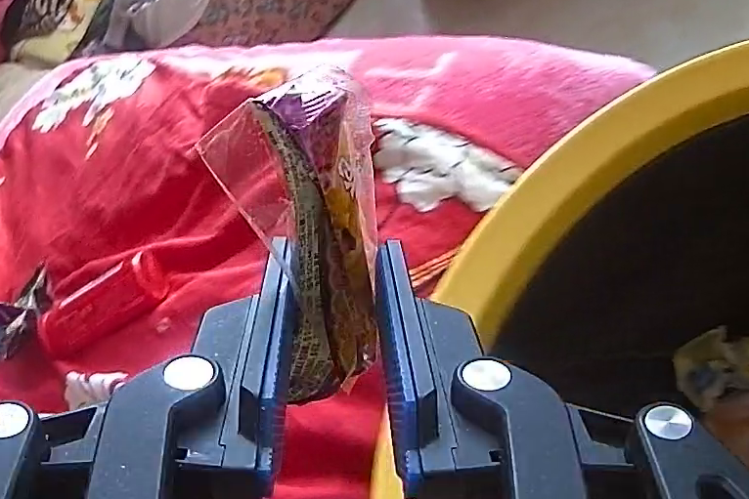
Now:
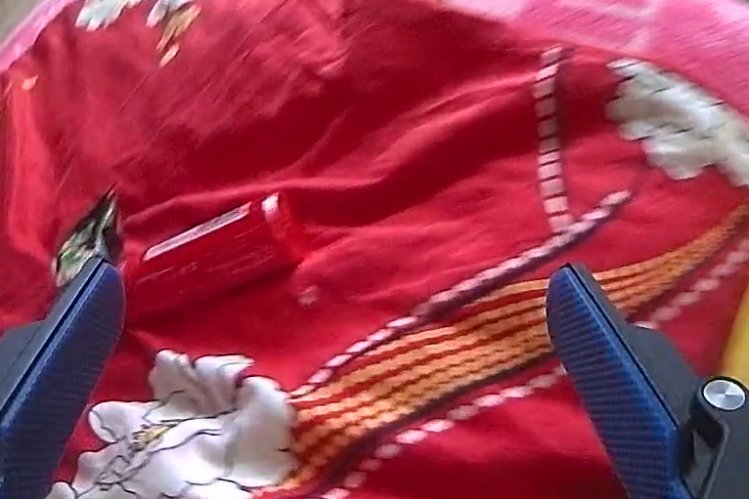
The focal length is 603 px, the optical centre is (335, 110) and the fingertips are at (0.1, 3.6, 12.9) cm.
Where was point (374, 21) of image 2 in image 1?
[225, 109]
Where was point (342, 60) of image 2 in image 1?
[199, 144]
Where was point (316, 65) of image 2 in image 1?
[182, 150]
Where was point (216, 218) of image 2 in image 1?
[104, 274]
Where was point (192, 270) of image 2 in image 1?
[87, 313]
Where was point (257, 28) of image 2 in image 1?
[146, 124]
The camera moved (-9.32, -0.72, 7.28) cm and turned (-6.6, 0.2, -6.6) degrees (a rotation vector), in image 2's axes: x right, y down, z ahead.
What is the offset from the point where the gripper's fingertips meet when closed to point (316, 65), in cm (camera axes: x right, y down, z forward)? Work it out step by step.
Match in image 1: (182, 150)
Lens distortion: small
Corrected for the turn = (182, 150) rotated by (6.6, -0.2, 6.6) degrees = (180, 63)
Shift in x = 180 - 316 = -136 px
Pixels from centre = 180 - 335 = -155 px
Depth = (focal length × move right - pixels from centre × move ahead) / shift = (603 × (-9.32) - (-155) × 7.28) / (-136) = (-5619.96 - (-1128.4)) / (-136) = -4491.56 / (-136) = 33.0 cm
Right of the camera = (x - centre x) × depth / focal length = (316 - 335) × 33.0 / 603 = -1.0 cm
Down from the camera = (y - centre y) × depth / focal length = (65 - 110) × 33.0 / 603 = -2.5 cm
From the fingertips = (right, down, depth) - fingertips = (-1.0, -2.5, 33.0) - (0.1, 3.6, 12.9) = (-1.1, -6.1, 20.1) cm
Between the fingers? no
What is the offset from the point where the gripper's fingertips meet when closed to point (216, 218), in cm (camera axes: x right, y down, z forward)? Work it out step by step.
Match in image 1: (104, 274)
Lens distortion: too large to triangulate
Depth by eye ≈ 26.7 cm
Right of the camera ≈ -5.4 cm
Down from the camera ≈ 4.9 cm
From the fingertips = (right, down, depth) - fingertips = (-5.4, 4.9, 26.7) - (0.1, 3.6, 12.9) = (-5.5, 1.3, 13.8) cm
Between the fingers? no
